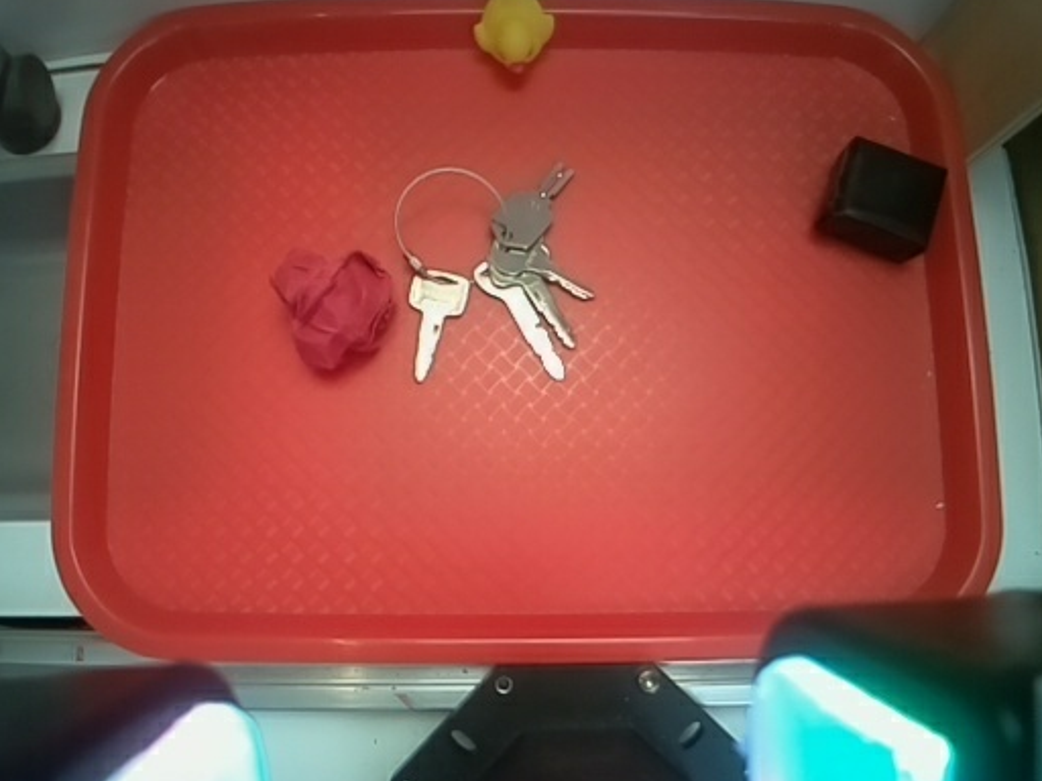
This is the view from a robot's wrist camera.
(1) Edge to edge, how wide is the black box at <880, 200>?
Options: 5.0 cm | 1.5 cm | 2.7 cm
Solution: 5.0 cm
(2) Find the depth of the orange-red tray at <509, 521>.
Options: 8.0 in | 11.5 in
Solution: 11.5 in
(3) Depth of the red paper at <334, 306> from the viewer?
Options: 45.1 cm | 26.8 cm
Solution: 26.8 cm
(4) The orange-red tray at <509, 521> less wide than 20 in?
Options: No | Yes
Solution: Yes
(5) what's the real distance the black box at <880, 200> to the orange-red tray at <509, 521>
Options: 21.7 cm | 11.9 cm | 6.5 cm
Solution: 21.7 cm
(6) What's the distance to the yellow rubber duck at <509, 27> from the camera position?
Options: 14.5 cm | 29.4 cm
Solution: 29.4 cm
